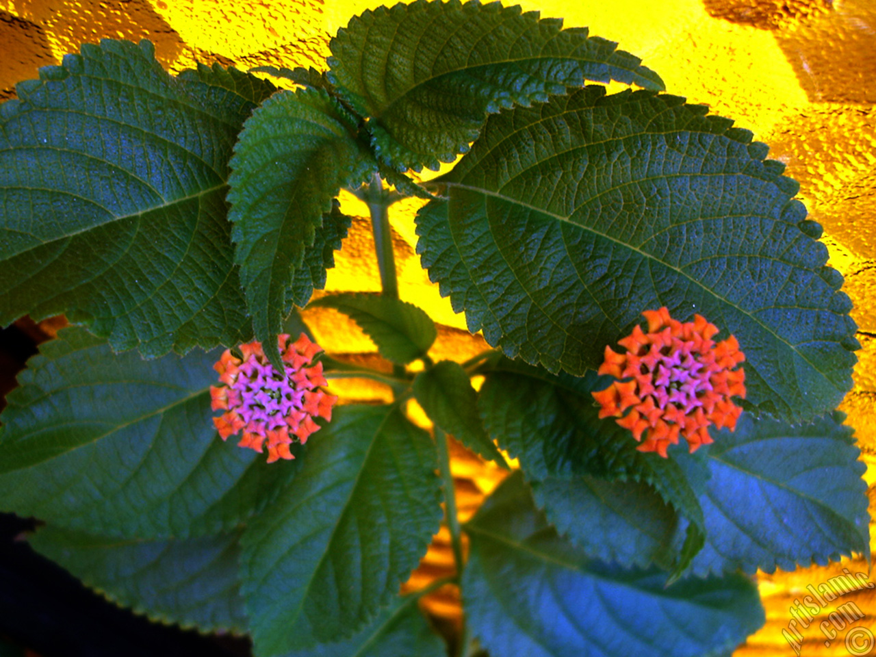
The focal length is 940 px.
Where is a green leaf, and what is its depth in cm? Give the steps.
Position in the image: (638, 244)
Edge pixels: (445, 181), (848, 311)
Span in pixels = √((848 - 445)² + (311 - 181)²) = 423 px
Real span ≈ 7.4 cm
Depth = focal length · real span / span in pixels = 940 · 7.4 / 423 = 16.4 cm
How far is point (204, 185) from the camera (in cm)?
16.6
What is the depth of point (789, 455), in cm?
20.2
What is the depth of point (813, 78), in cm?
18.5
